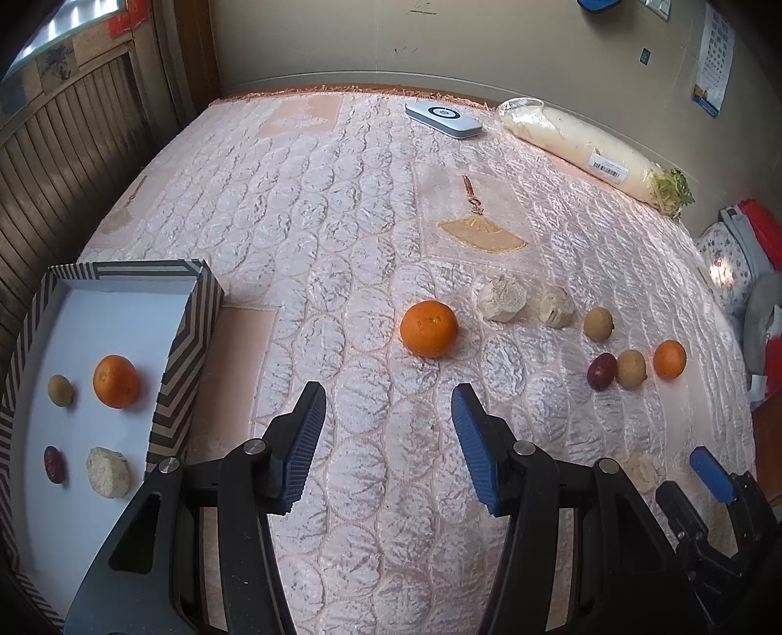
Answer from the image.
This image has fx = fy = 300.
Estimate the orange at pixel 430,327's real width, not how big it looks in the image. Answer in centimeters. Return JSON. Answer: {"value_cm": 3.1}
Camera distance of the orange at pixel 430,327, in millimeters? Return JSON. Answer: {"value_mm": 159}
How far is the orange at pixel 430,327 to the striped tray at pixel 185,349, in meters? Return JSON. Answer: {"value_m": 0.135}
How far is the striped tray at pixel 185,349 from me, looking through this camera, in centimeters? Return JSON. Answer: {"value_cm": 13.8}
